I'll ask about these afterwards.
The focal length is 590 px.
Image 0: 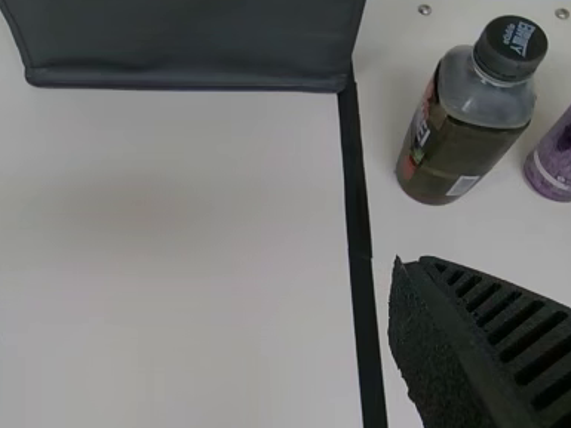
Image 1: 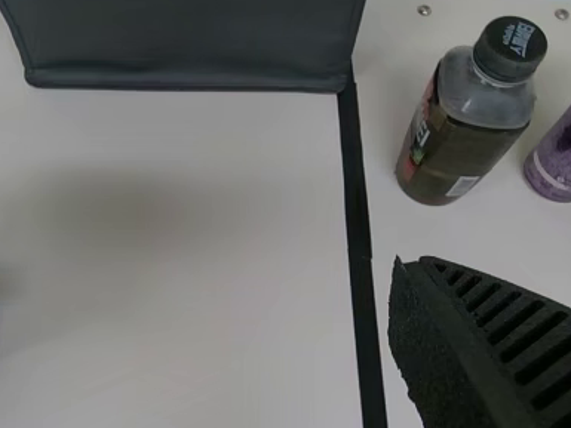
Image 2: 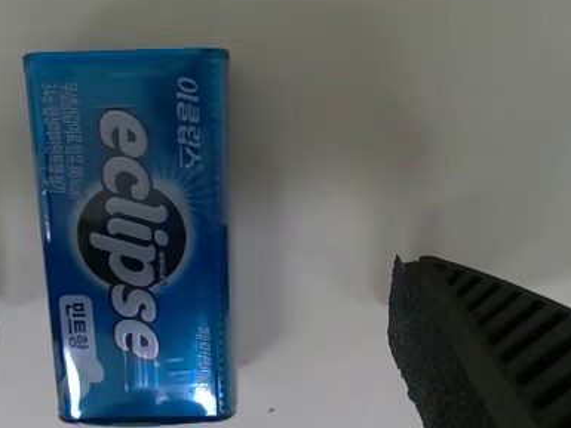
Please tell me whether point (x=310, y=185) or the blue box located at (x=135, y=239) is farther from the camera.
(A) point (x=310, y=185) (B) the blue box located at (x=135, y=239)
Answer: A
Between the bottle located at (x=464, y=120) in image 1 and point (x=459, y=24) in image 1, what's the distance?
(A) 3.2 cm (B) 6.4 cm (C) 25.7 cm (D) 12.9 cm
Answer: C
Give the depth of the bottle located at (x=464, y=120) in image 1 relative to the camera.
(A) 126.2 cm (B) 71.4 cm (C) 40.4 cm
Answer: C
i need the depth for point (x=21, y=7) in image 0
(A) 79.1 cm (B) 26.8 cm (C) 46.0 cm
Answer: C
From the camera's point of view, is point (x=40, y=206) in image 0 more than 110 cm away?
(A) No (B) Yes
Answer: A
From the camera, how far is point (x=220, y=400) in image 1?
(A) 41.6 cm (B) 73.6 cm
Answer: A
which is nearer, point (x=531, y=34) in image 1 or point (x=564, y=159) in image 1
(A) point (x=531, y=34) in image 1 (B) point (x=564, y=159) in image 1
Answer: A
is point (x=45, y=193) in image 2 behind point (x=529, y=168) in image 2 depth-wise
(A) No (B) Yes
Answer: A
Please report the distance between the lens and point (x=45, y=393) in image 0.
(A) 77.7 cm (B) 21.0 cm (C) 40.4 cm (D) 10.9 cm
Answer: C
